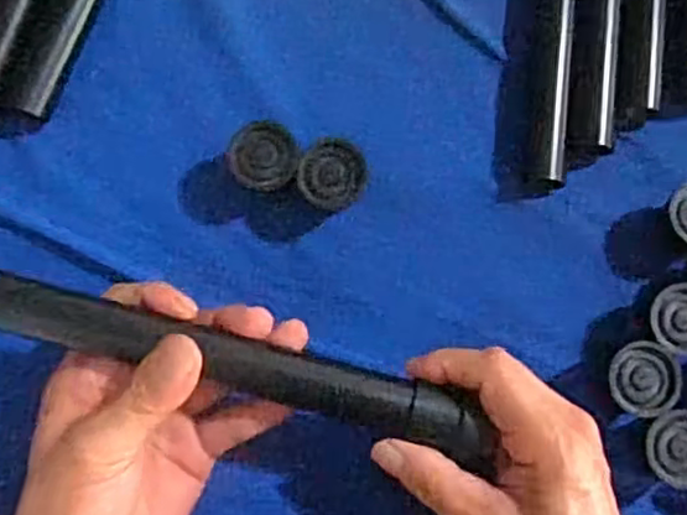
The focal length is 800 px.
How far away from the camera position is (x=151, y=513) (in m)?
0.375

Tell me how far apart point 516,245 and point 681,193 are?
8.9 cm

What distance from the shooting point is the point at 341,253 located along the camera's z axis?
1.396 feet

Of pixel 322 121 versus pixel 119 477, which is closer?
pixel 119 477

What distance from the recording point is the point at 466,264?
1.386 feet

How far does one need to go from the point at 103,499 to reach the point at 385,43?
26.9cm

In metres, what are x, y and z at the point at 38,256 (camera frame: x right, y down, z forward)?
(-0.159, -0.002, 0.435)

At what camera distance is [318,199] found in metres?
0.405

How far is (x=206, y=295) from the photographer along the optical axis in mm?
434

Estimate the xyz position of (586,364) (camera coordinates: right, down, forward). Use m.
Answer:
(0.126, 0.055, 0.409)

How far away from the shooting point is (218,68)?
0.437 meters

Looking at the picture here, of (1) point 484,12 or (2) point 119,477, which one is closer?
(2) point 119,477

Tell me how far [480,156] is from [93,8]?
0.225 m

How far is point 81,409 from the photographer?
1.182 ft

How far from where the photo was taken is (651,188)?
41.4cm

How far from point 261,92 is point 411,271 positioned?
12.8 cm

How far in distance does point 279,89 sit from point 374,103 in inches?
2.09

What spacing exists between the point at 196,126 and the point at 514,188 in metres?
0.176

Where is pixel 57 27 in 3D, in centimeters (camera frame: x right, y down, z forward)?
(-15.2, -12.4, 43.1)

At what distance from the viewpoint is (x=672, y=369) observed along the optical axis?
38.2 centimetres

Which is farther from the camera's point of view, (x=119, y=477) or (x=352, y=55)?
(x=352, y=55)
